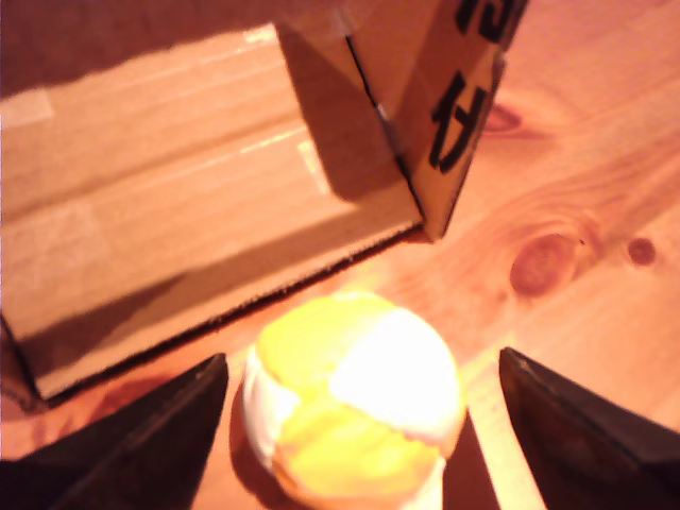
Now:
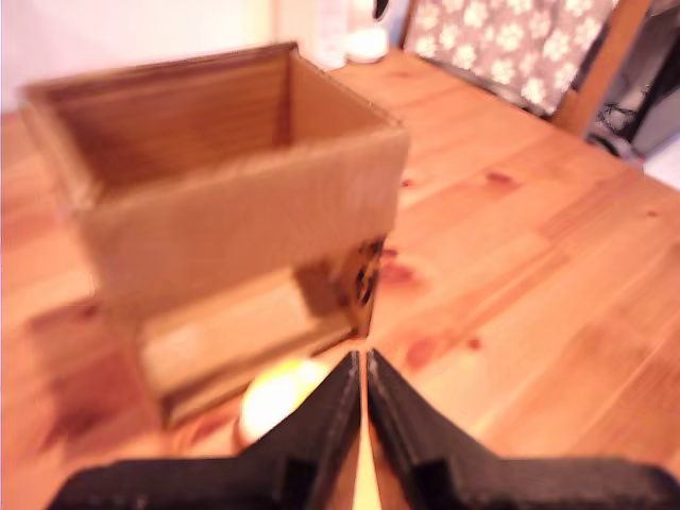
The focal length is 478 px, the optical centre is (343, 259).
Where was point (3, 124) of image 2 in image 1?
out of view
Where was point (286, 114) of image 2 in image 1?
out of view
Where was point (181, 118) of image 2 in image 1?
out of view
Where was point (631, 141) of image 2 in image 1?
out of view
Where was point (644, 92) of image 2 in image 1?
out of view
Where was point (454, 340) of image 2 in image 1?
[602, 245]
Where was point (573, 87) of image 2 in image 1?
out of view
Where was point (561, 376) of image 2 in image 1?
out of view
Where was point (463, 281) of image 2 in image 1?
[615, 135]
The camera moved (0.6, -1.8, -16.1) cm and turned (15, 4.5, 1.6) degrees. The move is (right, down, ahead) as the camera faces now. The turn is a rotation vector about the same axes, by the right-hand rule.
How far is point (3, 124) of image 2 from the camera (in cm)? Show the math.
Match in image 1: out of view, so can't triangulate
Depth by eye ≈ 51.5 cm
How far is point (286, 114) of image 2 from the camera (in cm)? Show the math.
Match in image 1: out of view, so can't triangulate
Depth by eye ≈ 31.3 cm
